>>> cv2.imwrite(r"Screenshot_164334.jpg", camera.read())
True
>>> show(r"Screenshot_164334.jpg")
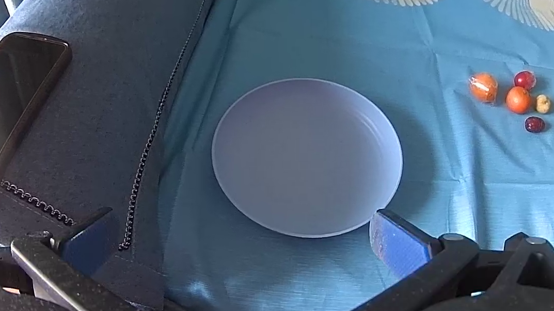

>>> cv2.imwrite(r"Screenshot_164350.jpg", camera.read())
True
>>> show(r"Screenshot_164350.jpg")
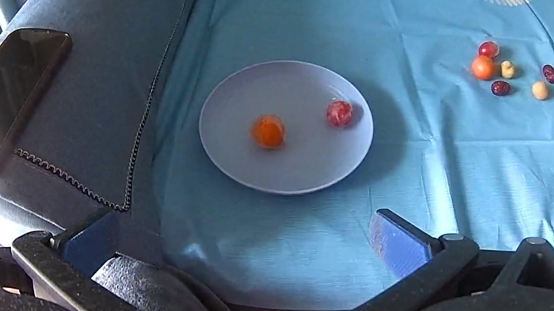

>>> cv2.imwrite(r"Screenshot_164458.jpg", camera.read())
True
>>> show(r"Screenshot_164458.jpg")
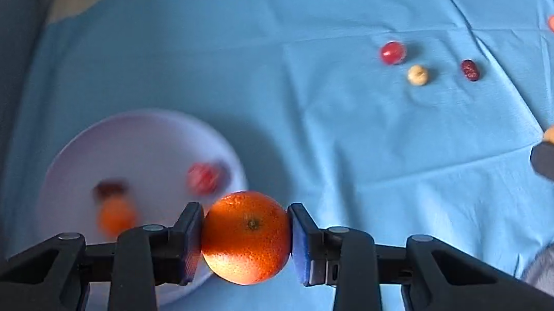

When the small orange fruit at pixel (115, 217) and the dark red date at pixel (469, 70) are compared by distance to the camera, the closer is the small orange fruit.
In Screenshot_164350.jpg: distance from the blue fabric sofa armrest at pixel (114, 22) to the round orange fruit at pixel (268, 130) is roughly 21cm
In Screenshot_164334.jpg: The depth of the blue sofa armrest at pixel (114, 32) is 35cm.
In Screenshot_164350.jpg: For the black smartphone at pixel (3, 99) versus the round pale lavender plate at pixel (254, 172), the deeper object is the round pale lavender plate.
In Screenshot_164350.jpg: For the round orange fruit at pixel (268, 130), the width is 4cm.
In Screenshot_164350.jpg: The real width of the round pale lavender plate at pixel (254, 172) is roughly 20cm.
